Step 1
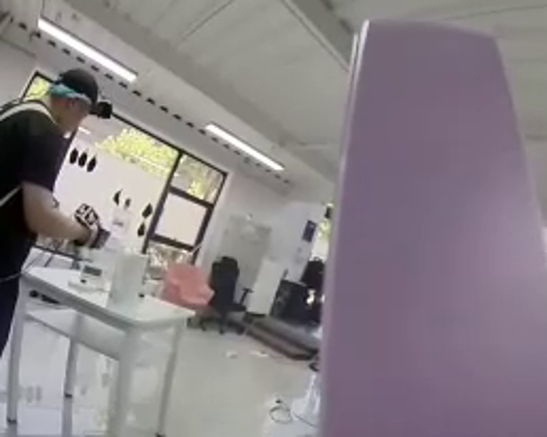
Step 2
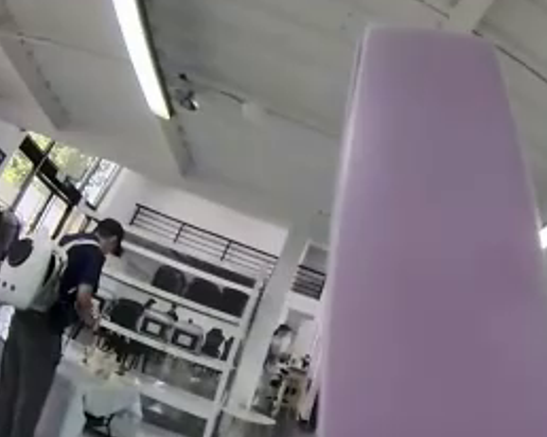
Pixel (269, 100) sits two hundred fifty-five centimetres from the camera.
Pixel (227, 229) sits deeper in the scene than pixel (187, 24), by seven hundred twelve centimetres.
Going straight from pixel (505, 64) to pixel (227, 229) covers eight hundred forty-three centimetres.
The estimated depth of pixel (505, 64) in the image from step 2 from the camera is one hundred thirty-three centimetres.
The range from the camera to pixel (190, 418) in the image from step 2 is three hundred thirty-four centimetres.
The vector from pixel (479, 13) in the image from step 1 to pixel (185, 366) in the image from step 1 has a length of three hundred seventy-five centimetres.
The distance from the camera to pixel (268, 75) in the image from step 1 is three hundred twenty-eight centimetres.
